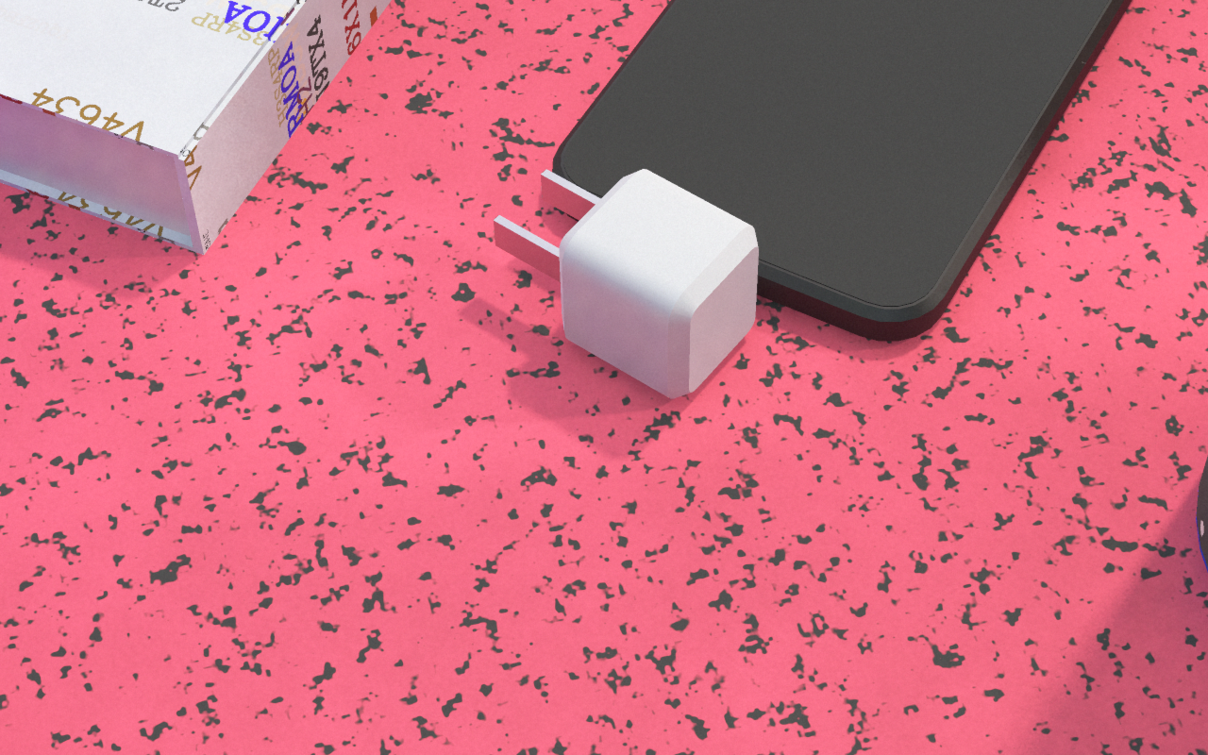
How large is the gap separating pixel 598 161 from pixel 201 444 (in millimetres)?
84

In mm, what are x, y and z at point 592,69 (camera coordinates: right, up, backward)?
(-2, 56, -455)

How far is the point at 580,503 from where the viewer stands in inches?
15.57

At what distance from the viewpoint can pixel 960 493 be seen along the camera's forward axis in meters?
0.396

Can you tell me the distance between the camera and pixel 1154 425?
40.3 cm

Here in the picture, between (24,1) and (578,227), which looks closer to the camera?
(578,227)

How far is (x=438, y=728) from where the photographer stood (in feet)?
1.216

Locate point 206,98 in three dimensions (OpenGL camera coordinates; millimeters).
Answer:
(-66, 47, -418)

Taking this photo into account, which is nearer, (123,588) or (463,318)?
(123,588)

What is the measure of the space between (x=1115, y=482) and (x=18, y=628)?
17.2 centimetres

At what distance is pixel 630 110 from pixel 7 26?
108 millimetres

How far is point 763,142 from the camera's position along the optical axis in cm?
43.2

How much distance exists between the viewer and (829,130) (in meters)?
0.434

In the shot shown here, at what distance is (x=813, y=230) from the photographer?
1.376 ft

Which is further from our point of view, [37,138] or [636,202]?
[37,138]

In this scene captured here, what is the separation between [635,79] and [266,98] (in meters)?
0.065

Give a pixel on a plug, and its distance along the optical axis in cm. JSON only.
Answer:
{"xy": [646, 276], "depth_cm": 39.1}

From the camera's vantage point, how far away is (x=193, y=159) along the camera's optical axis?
1.357 ft
